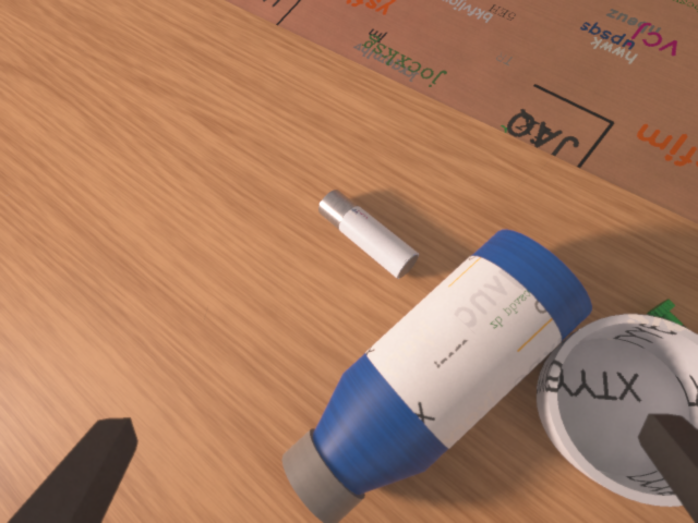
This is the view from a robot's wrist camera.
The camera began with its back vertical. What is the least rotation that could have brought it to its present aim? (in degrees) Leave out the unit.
69
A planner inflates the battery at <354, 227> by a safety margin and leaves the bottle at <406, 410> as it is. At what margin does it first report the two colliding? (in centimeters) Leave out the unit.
1.9
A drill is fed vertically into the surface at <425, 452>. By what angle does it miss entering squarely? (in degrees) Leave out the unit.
53
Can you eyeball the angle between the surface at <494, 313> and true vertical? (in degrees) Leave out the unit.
89
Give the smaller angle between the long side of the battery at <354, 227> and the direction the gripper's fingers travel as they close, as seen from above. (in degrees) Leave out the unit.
44
